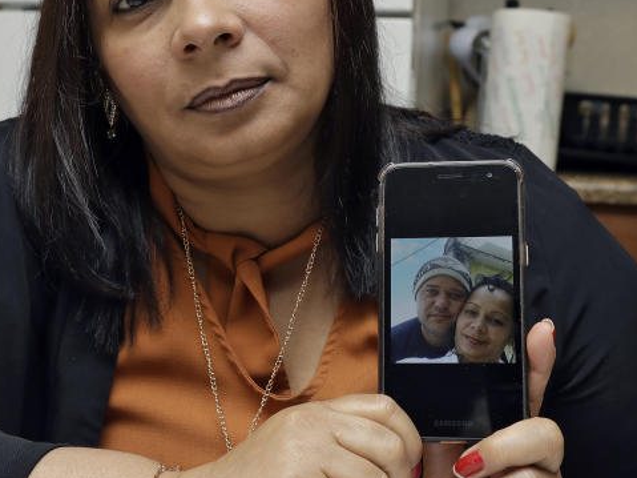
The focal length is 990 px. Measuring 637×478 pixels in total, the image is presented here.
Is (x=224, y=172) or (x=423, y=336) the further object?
(x=224, y=172)

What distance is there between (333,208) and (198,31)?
21cm

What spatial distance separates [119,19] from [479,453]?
45cm

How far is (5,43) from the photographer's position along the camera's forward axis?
1720 millimetres

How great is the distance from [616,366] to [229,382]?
1.00 ft

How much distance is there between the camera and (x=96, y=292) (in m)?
0.79

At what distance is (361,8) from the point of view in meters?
0.86

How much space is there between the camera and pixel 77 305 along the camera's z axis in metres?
0.79

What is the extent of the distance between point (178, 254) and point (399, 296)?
332 mm

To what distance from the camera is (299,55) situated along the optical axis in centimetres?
77

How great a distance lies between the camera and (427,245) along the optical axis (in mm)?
581

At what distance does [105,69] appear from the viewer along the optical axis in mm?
843

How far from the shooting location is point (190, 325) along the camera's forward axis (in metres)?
0.82

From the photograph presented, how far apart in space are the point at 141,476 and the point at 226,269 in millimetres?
305

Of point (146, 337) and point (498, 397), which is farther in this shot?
point (146, 337)

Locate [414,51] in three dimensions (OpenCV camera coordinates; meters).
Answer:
(0.16, -0.31, 1.65)

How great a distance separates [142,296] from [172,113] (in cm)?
16

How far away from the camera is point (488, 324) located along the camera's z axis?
58cm

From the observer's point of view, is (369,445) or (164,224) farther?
(164,224)

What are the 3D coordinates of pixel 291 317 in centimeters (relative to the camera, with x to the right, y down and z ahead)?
(-2, 7, 85)

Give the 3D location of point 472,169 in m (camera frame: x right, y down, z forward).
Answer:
(0.09, -0.04, 0.59)
